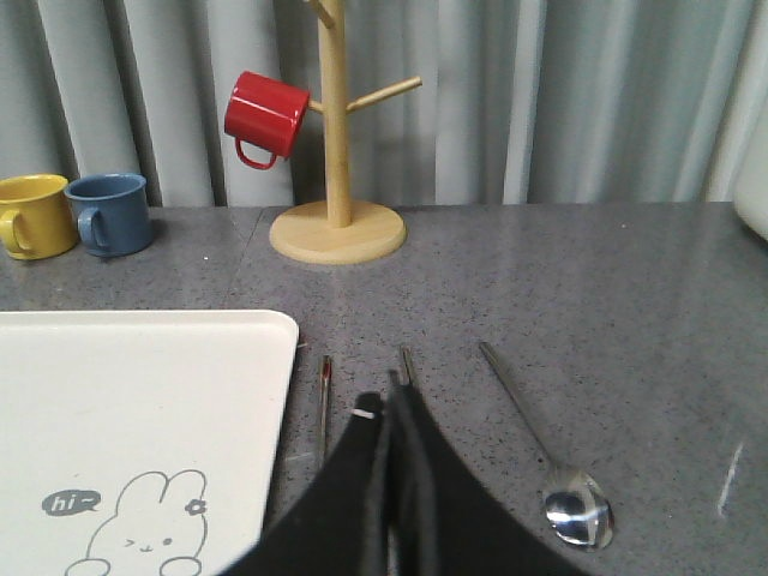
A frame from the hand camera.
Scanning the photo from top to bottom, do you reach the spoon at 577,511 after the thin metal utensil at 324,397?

yes

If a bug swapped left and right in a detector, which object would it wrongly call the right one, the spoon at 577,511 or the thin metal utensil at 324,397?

the thin metal utensil

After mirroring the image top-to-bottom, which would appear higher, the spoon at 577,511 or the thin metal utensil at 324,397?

the spoon

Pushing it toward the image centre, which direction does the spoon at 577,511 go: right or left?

left

